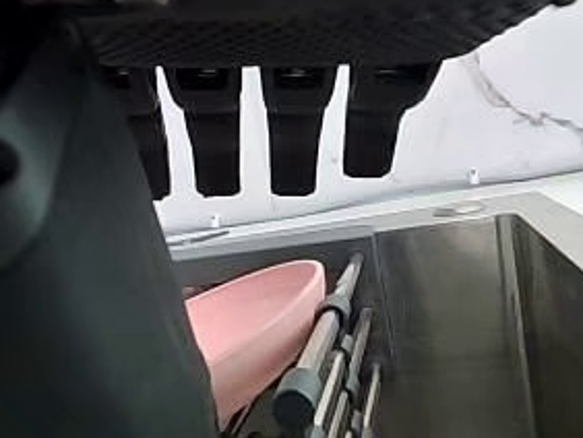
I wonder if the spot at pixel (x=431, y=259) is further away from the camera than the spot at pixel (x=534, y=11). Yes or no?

Yes.

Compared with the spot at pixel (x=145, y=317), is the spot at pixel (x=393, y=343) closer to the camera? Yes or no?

No.

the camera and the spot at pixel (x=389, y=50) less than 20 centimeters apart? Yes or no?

Yes.

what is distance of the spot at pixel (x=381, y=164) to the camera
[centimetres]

I'd estimate 15.8 centimeters.

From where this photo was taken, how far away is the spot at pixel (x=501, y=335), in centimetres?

32.8 centimeters from the camera.

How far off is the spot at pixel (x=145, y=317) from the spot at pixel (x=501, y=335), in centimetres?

Estimated: 29.7 centimeters.

